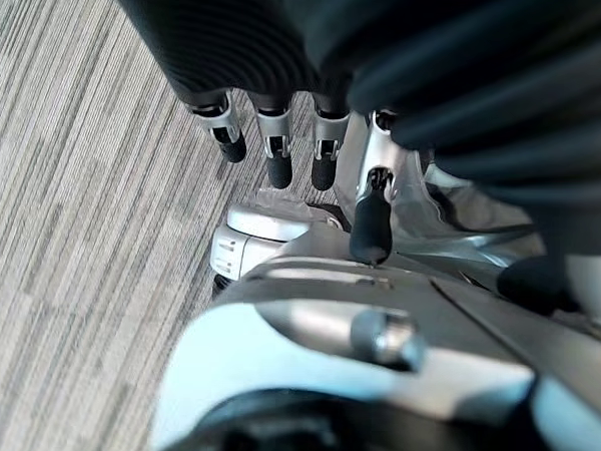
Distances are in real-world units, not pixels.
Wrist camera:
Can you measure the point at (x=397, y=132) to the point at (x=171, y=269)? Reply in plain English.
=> Around 60.4 cm, point to point.
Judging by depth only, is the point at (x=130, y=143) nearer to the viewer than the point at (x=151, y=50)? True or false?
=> false
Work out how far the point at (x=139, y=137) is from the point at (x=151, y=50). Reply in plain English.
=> approx 58.6 cm
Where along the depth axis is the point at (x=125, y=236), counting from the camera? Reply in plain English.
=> The camera is 60.5 cm from the point at (x=125, y=236).
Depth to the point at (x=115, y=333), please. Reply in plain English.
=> It's roughly 61.1 cm from the lens.
